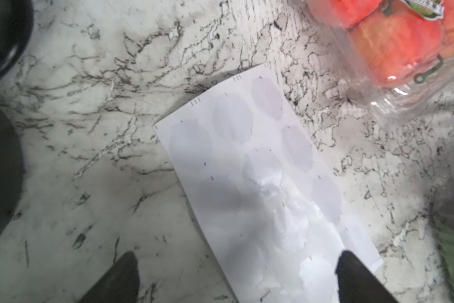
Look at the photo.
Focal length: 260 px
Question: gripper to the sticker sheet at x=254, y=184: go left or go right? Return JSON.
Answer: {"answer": "right"}

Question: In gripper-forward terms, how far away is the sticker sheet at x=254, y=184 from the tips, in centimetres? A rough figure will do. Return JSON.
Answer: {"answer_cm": 4}

